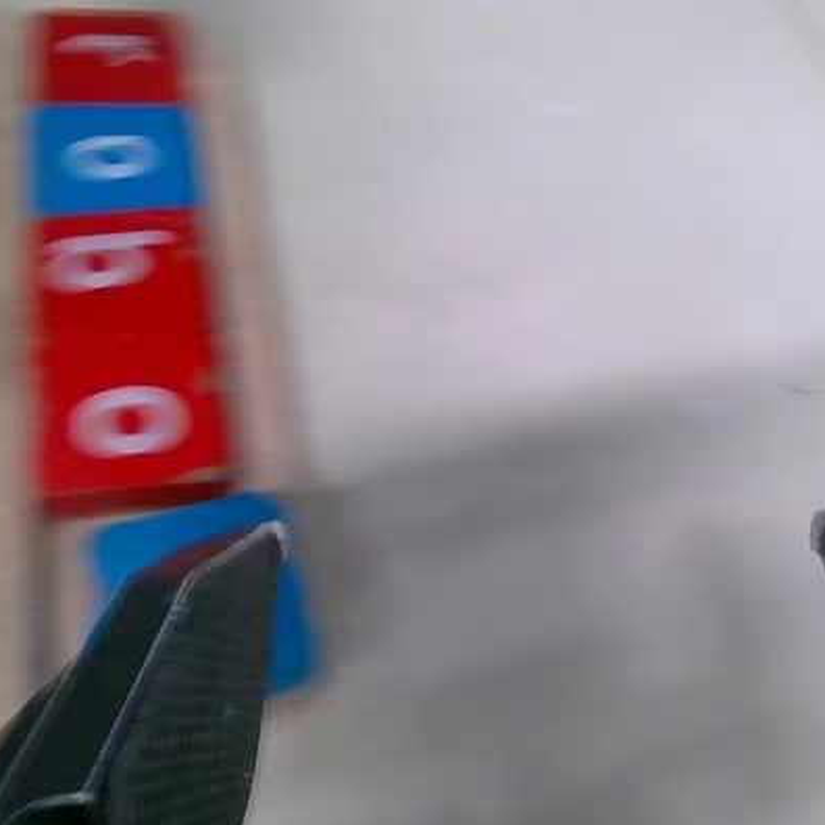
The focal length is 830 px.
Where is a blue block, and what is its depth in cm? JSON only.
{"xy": [105, 157], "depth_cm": 16.7}
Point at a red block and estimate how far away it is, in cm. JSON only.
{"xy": [94, 57], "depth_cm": 18.0}
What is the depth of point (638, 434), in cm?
16.9
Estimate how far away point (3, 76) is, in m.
0.18
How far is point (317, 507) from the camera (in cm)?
14.7
